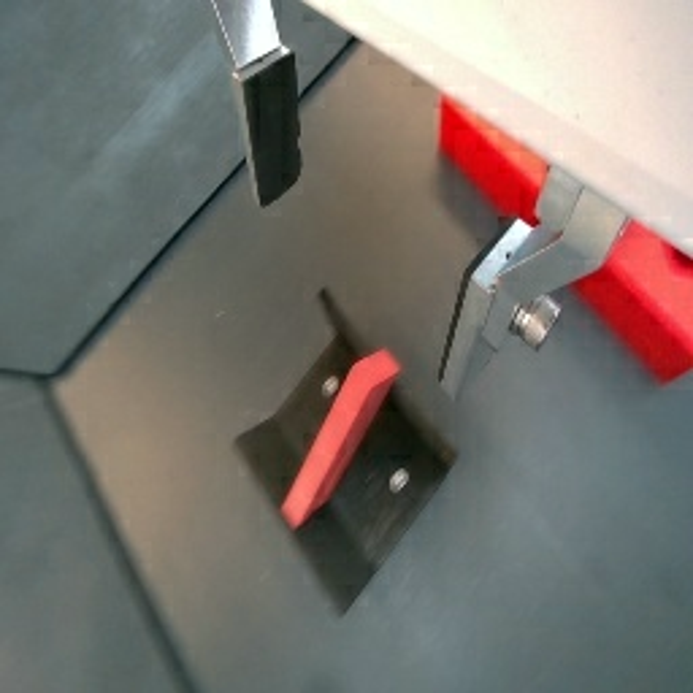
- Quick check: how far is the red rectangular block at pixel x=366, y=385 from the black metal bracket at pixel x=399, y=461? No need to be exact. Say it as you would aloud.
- nine centimetres
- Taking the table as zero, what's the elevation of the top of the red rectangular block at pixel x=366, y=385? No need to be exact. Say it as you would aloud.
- ten centimetres
